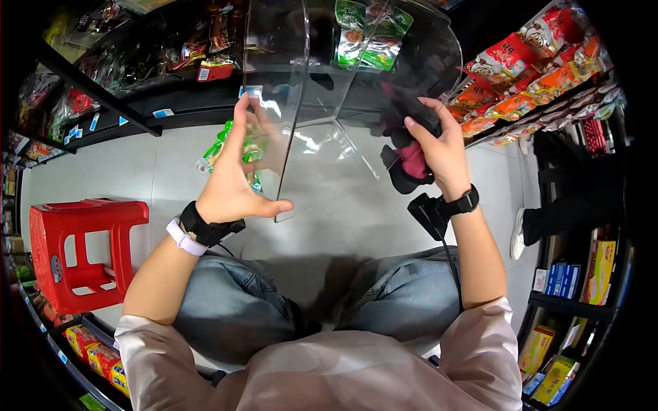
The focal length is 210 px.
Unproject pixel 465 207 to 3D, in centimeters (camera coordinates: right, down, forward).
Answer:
(18.5, 1.7, 21.7)

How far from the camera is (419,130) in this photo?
0.23m

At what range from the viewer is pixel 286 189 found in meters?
0.67

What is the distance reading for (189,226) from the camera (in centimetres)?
20.2

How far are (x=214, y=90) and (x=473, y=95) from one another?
0.61 metres

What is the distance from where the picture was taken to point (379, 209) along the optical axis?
63.7 cm

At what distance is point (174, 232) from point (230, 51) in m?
0.41

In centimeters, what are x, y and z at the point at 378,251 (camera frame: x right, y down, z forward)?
(19.2, 18.4, 63.6)

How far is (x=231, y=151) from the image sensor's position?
0.727 feet

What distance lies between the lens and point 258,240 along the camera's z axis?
0.62 metres

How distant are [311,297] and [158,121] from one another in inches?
31.59

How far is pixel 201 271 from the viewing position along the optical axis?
0.27 meters

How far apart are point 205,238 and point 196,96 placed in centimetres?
45.6

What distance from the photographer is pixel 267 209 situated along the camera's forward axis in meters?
0.21

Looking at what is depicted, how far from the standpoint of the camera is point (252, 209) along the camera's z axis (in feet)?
0.71

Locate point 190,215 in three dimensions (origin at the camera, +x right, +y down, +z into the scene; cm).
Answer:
(-14.9, 2.5, 21.2)
